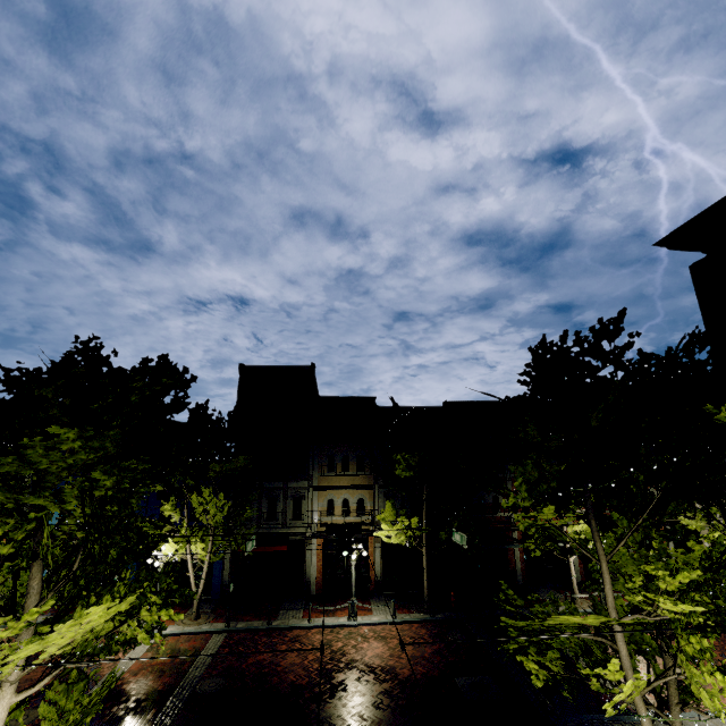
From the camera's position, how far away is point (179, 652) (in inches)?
620

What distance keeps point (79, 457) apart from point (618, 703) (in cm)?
1753

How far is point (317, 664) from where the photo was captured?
48.4ft

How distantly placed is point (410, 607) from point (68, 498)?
1974 cm

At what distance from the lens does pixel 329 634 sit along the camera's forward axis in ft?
56.5

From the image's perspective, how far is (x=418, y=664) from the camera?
48.1 ft

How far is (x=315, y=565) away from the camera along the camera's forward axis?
22516 millimetres

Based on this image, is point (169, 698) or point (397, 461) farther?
point (397, 461)

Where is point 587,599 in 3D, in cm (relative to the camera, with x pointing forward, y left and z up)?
(2075, -1281, -1352)

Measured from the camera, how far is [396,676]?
544 inches

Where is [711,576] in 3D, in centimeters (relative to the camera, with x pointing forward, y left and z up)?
(684, -657, -403)

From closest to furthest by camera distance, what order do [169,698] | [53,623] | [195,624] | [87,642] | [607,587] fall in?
[87,642] → [53,623] → [607,587] → [169,698] → [195,624]

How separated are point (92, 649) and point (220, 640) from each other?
44.9 ft

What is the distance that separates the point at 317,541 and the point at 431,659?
9.93 m

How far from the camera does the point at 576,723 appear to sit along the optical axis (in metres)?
11.2

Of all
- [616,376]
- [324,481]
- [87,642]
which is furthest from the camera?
[324,481]

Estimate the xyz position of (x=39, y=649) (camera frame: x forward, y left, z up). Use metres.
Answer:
(5.28, 4.71, -4.17)

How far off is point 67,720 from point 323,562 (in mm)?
17280

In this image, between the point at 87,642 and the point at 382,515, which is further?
the point at 382,515

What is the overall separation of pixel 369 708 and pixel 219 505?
37.4 feet

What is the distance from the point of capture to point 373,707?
12141mm

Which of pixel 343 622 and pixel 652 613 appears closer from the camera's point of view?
pixel 652 613

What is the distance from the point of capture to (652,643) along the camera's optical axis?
28.5ft
